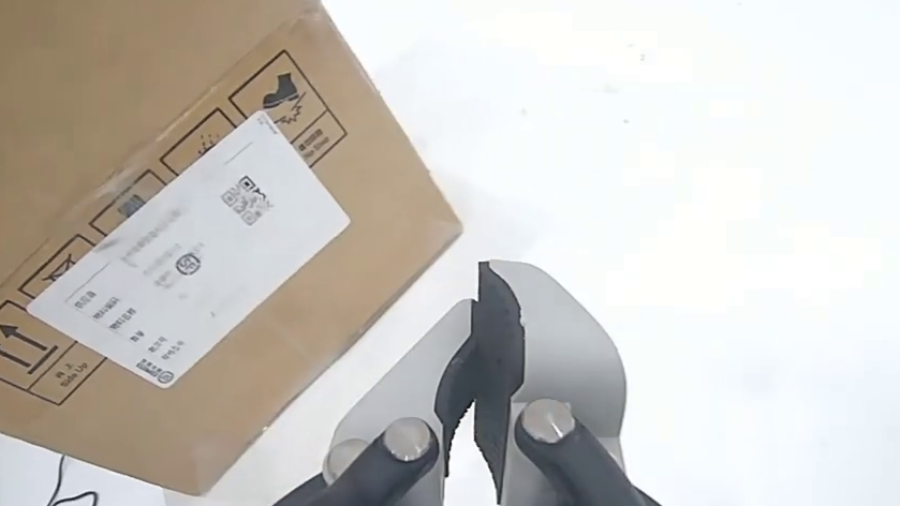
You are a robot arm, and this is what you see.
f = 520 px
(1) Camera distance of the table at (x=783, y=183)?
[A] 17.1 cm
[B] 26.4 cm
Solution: B
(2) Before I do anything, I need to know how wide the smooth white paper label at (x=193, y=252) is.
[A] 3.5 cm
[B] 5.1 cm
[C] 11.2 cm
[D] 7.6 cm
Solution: D
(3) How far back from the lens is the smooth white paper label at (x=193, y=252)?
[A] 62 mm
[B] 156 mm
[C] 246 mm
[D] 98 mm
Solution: C
